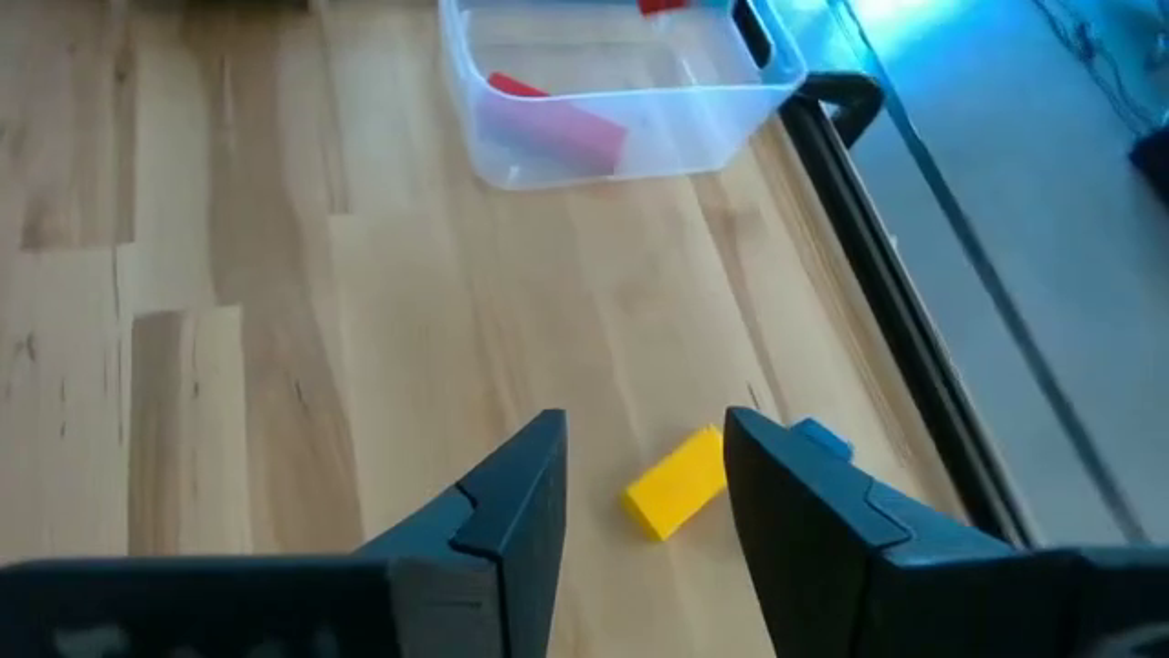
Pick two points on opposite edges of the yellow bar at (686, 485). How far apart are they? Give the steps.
True size: about 3.1 cm
Edges: (663, 457), (704, 506)
Size in the image = sqrt((704 - 663)^2 + (506 - 457)^2) = 64 px
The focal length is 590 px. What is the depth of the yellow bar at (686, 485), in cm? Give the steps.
Distance from the camera = focal length * true size / size in the image = 590 * 3.1 / 64 = 28.6 cm
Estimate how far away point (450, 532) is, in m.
0.063
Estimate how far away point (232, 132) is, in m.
0.325
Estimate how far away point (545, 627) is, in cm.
8.6
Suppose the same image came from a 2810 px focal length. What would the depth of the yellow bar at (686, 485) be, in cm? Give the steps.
Distance from the camera = focal length * true size / size in the image = 2810 * 3.1 / 64 = 136.1 cm
